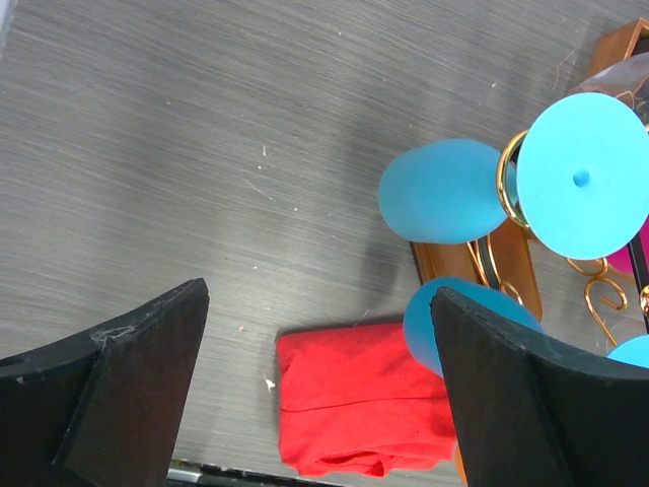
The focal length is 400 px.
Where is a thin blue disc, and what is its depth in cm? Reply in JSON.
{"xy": [582, 175], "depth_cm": 18.2}
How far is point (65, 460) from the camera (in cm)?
7.1
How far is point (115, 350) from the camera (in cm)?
8.3
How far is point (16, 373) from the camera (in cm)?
5.9
